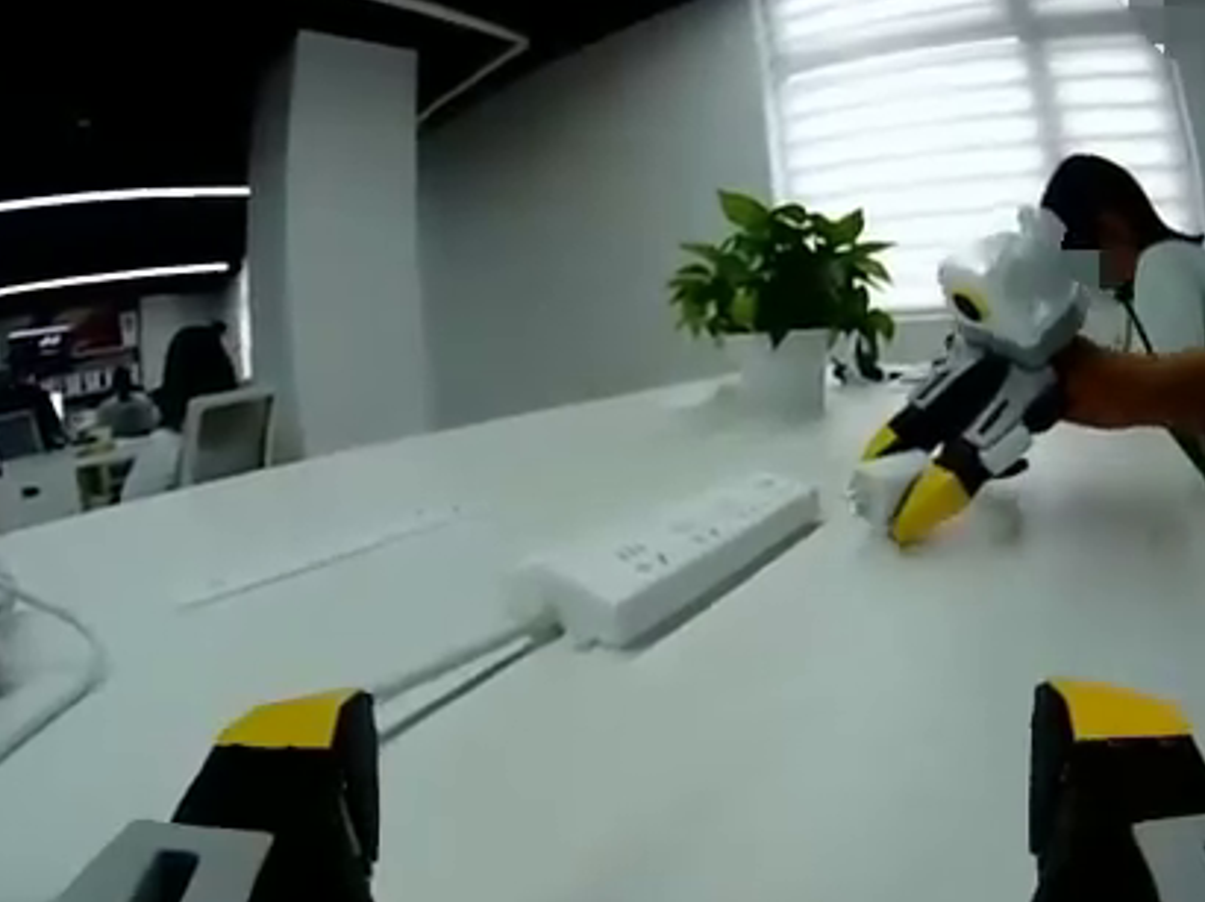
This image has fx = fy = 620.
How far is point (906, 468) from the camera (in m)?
0.354
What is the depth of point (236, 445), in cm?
144.5
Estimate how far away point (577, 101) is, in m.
2.939
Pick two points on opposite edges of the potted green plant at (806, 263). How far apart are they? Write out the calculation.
Physical size: about 30.1 cm
Opposite edges: (731, 342), (857, 211)
Size in pixels = sqrt((857 - 731)^2 + (342 - 211)^2) = 182 px
